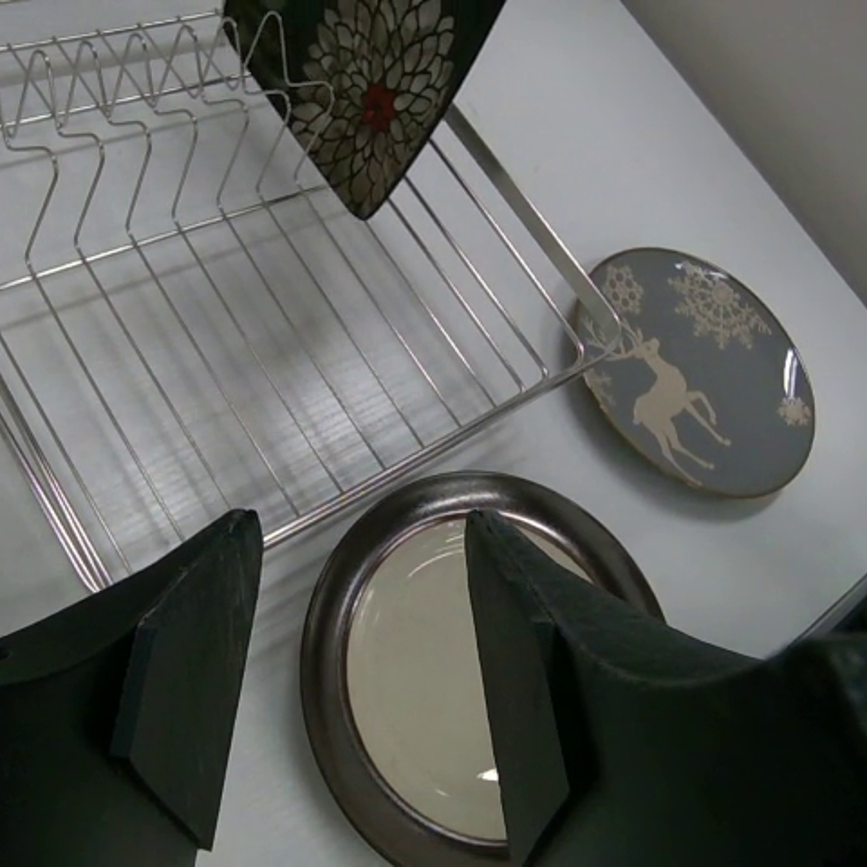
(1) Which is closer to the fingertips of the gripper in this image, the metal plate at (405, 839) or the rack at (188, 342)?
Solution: metal plate
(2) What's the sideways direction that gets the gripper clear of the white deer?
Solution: left
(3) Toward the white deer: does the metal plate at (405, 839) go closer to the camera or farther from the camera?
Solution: farther
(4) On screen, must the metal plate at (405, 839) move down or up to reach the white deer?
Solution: up
